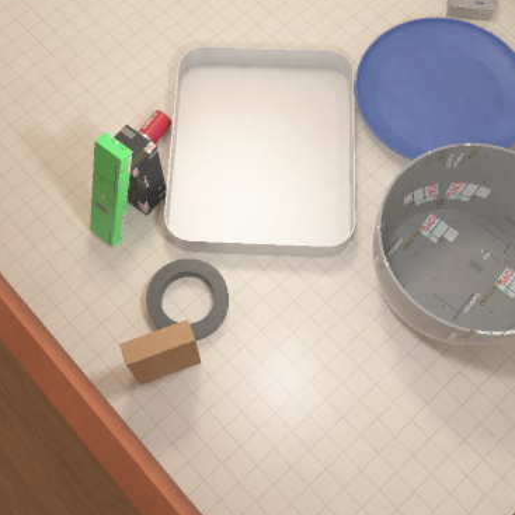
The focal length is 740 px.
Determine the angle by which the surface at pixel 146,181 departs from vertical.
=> 0°
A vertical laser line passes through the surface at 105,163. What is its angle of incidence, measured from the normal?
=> 71°
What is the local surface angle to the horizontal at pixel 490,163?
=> 86°
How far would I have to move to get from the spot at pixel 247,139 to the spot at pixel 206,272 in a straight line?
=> 23 cm
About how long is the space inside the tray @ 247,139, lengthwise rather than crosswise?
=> 32 cm
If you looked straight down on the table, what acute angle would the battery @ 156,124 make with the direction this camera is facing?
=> 32°
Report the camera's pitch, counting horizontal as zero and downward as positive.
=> 70°
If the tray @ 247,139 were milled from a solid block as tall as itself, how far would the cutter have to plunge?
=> 4 cm
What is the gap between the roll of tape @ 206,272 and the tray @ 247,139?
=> 2 cm
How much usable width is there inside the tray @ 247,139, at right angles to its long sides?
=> 27 cm
